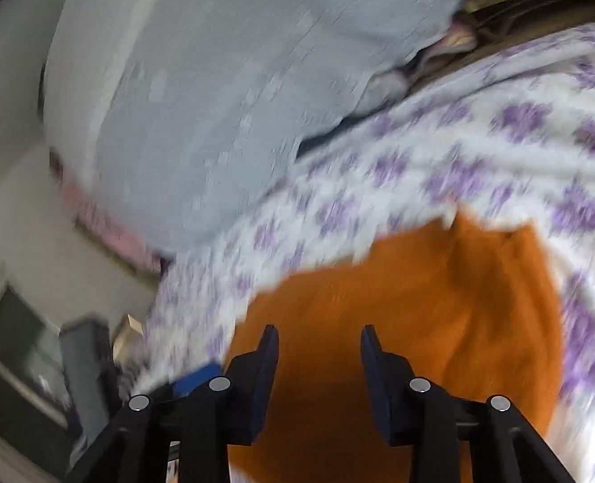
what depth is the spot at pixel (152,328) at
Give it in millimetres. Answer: Close to 851 mm.
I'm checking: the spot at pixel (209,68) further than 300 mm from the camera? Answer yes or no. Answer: Yes
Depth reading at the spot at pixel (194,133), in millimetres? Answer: About 637 mm from the camera.
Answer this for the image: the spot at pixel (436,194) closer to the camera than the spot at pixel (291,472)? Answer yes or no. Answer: No
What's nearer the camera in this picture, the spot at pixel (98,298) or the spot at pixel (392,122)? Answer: Looks like the spot at pixel (392,122).
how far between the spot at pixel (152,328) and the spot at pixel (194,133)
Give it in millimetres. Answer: I'd say 665 mm.
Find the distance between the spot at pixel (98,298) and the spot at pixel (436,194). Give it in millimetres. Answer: Roughly 1867 mm.
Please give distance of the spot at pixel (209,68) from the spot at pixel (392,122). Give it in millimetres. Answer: About 442 mm.
